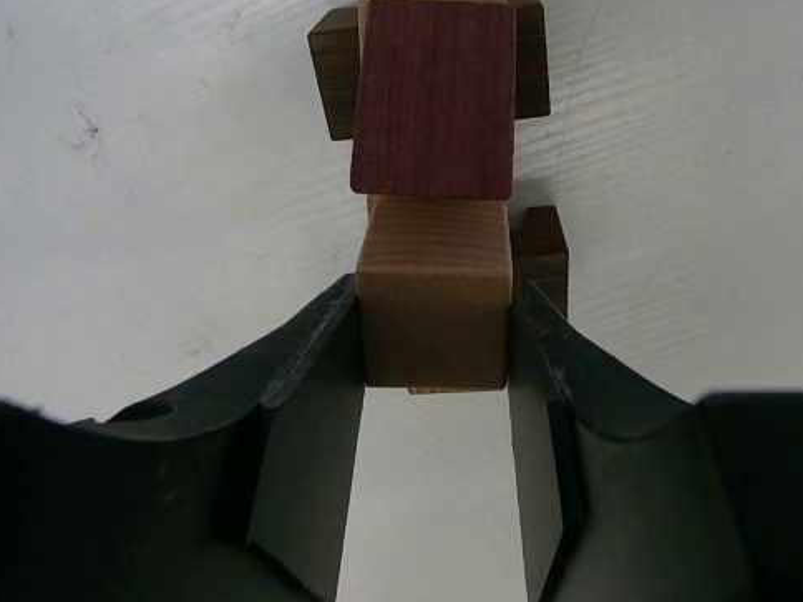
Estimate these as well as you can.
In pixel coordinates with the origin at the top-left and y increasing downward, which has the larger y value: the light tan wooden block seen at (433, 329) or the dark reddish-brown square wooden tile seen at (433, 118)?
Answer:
the light tan wooden block
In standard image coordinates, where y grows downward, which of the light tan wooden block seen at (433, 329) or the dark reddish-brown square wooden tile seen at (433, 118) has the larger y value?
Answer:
the light tan wooden block
